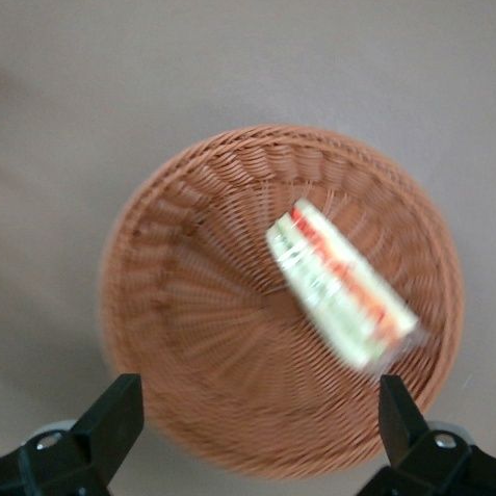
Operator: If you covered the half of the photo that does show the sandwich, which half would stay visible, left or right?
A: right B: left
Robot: B
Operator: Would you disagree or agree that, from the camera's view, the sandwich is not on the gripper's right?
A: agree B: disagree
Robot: B
